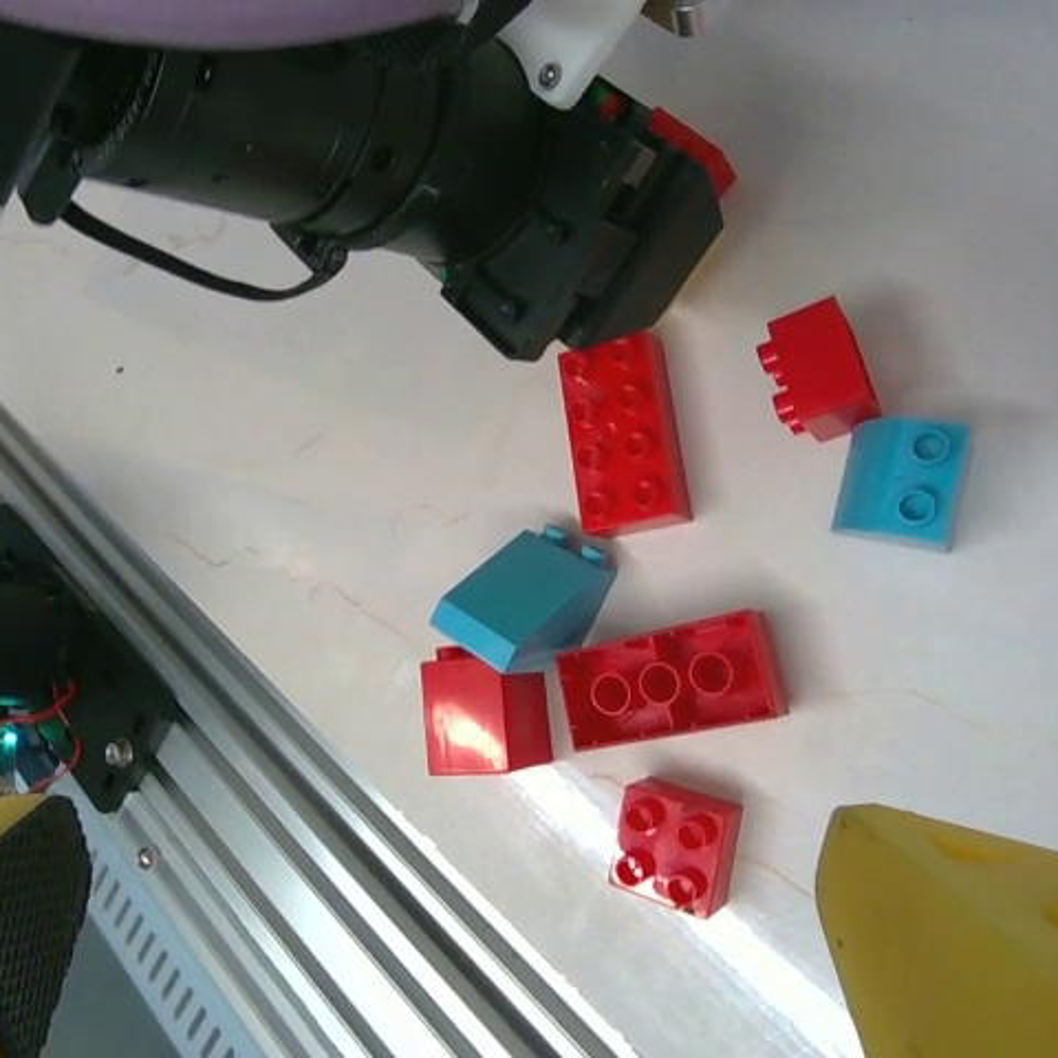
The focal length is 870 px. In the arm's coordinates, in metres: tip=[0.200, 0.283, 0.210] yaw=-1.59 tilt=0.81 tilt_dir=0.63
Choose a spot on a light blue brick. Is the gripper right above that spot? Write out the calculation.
Light blue brick: at (904, 479)
Where the gripper would land: (798, 729)
Error right in the image ≈ 0.035 m
Error up in the image ≈ 0.068 m
Image right, in the arm's axes = (cos(yaw), sin(yaw)) = (cos(-1.59), sin(-1.59)) = (-0.019, -1.000)
Image up, in the arm's axes = (-sin(yaw), cos(yaw)) = (1.000, -0.019)
Move = error right × image right + error up × image up = 0.035 × (-0.019, -1.000) + 0.068 × (1.000, -0.019) = (0.067, -0.036) m
Goal = tip + move = (0.200, 0.283) + (0.067, -0.036) = (0.267, 0.247) m
Length of the move = √(0.067² + (-0.036)²) = 0.076 m
Lined up (within 0.02 m)? 0.076 ≥ 0.02, so no
